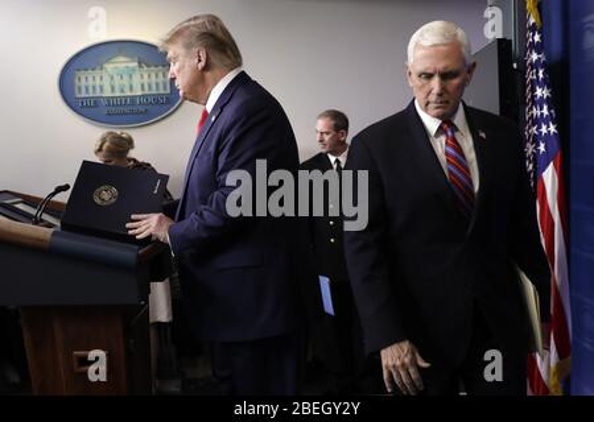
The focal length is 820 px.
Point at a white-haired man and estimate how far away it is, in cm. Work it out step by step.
Location: (445, 235)
Edge pixels: (434, 21), (453, 393)
Apparent size = √((453 − 434)² + (393 − 21)²) = 372 px
Real size ≈ 100.2 cm
Depth = focal length × real size / apparent size = 820 × 100.2 / 372 = 220.9 cm
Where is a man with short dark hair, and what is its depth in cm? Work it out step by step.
Location: (333, 268)
Edge pixels: (325, 112), (343, 392)
Apparent size = √((343 − 325)² + (392 − 112)²) = 281 px
Real size ≈ 140.1 cm
Depth = focal length × real size / apparent size = 820 × 140.1 / 281 = 408.8 cm
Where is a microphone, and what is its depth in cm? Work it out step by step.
Location: (46, 201)
Edge pixels: (32, 222), (65, 183)
Apparent size = √((65 − 32)² + (222 − 183)²) = 51 px
Real size ≈ 15.3 cm
Depth = focal length × real size / apparent size = 820 × 15.3 / 51 = 246.0 cm
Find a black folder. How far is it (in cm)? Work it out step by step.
Location: (111, 199)
Edge pixels: (62, 215), (166, 181)
Apparent size = √((166 − 62)² + (215 − 181)²) = 109 px
Real size ≈ 31.5 cm
Depth = focal length × real size / apparent size = 820 × 31.5 / 109 = 237.0 cm
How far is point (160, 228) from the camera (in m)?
2.347
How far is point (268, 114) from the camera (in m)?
2.438
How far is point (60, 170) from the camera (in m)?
4.764
